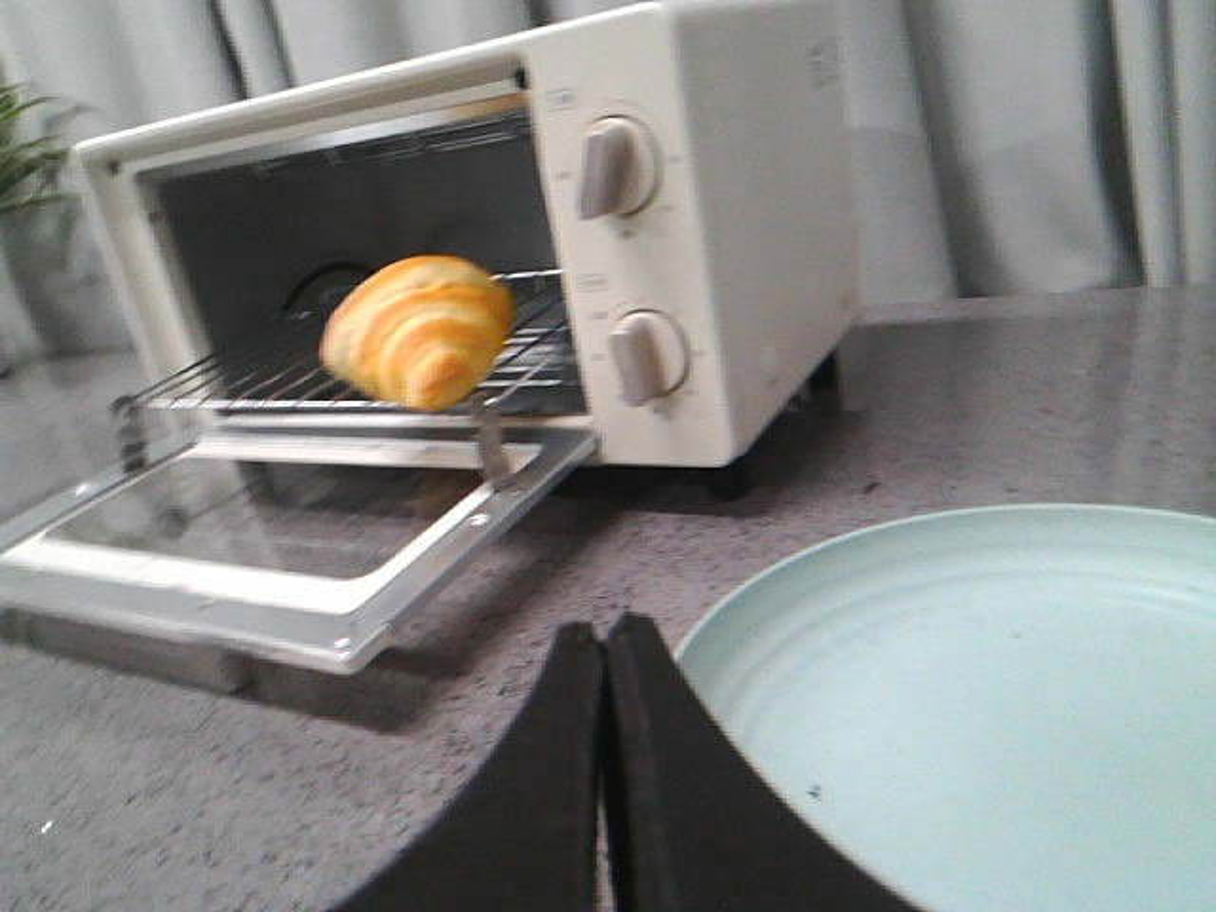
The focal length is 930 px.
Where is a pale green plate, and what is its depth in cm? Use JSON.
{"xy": [973, 692], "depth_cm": 25.7}
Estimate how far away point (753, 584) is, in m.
0.294
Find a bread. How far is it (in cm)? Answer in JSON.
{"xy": [415, 337], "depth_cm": 37.5}
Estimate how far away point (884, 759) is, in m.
0.240
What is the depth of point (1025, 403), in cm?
45.4
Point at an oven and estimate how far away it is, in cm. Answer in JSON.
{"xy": [639, 162], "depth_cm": 34.6}
